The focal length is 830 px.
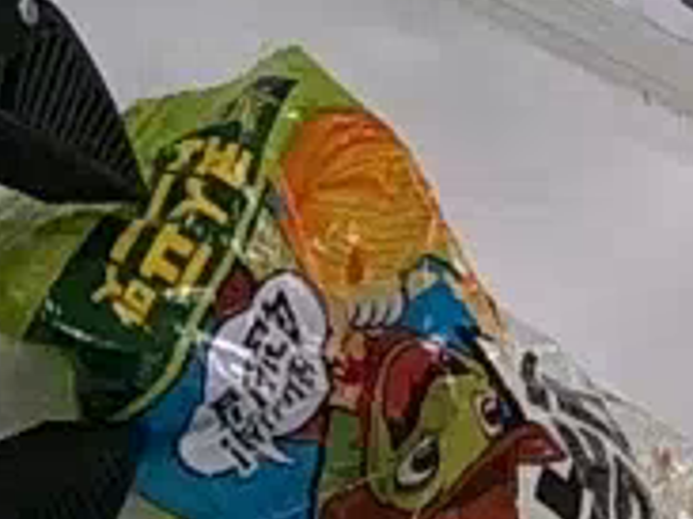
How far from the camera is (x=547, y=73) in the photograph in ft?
1.698

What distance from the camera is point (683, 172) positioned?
0.531 m

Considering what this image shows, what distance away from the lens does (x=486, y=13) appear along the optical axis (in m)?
0.521

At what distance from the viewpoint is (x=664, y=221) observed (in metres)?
0.474

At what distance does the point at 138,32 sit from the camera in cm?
34.4

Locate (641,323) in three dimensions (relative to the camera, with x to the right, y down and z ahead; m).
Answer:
(0.145, 0.032, 0.392)

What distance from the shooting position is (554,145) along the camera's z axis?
1.521 ft

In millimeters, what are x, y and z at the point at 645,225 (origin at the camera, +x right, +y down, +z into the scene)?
(170, -19, 457)

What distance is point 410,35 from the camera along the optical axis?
1.498 ft

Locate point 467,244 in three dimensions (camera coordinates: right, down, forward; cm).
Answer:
(5.4, -0.6, 36.2)

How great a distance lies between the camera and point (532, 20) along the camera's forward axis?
531 mm

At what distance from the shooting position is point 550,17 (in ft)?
1.751
